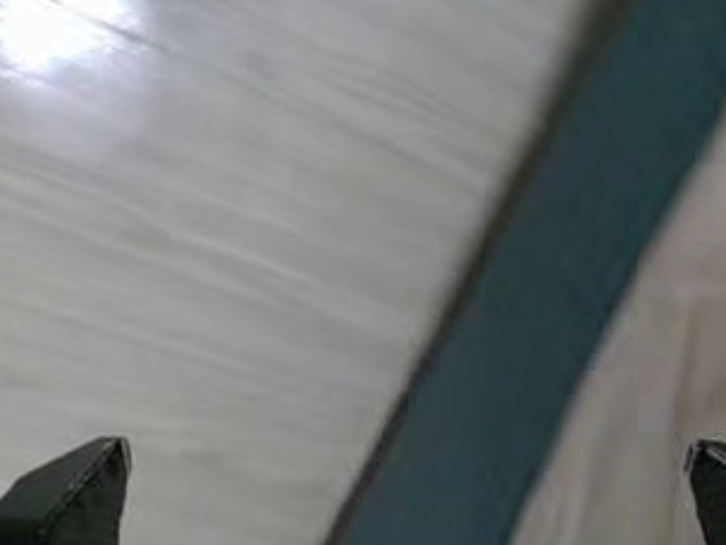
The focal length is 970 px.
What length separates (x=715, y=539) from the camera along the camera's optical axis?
0.357ft

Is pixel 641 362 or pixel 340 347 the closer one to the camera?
pixel 641 362

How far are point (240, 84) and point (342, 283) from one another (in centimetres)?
14.6

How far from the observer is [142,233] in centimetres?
60.8

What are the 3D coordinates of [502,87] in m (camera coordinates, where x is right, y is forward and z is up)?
(0.089, 0.637, 0.118)

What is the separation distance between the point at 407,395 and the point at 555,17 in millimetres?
276

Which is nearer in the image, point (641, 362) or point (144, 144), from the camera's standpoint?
point (641, 362)

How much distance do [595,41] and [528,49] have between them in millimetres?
45

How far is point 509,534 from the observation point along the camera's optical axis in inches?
20.91

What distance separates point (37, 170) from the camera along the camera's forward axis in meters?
0.578

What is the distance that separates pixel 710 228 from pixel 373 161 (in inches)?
9.52

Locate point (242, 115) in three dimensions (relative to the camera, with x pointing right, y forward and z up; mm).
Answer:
(-74, 600, 95)

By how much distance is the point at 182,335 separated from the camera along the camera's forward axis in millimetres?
641

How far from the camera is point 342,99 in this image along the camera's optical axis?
24.11 inches

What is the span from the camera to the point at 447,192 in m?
0.652

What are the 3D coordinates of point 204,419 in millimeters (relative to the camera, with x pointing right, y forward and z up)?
(-111, 673, -103)

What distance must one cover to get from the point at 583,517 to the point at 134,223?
0.321 m

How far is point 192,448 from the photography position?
680 mm

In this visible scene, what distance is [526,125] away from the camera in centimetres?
65.1

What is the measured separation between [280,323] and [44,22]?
0.238m

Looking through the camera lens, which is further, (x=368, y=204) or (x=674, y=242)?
(x=368, y=204)
